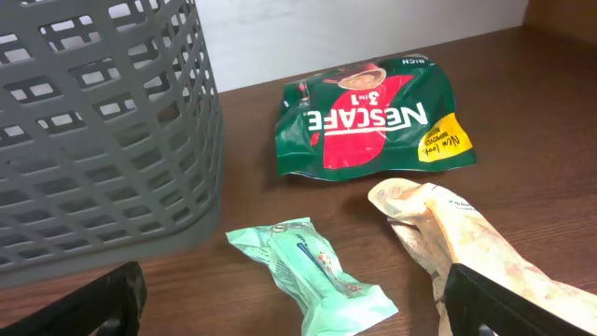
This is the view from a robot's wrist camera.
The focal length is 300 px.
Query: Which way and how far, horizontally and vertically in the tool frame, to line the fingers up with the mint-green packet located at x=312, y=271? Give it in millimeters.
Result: 12 mm right; 85 mm down
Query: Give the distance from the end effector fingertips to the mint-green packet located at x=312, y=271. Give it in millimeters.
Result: 126 mm
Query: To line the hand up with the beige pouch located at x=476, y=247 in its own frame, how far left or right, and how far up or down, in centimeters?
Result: 13.0 cm right; 7.3 cm down
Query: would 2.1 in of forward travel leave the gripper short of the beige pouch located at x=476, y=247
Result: Yes
